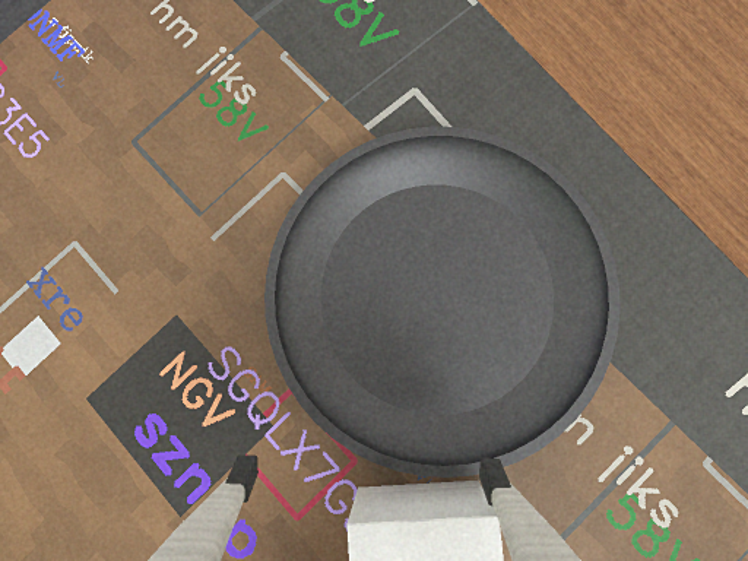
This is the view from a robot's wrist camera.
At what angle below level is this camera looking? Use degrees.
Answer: about 81°
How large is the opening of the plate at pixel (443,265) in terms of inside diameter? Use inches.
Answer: about 6 in
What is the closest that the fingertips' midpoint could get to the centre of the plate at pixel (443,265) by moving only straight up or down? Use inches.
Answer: about 3 in
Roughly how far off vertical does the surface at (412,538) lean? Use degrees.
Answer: about 90°
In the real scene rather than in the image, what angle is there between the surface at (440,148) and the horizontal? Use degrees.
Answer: about 43°
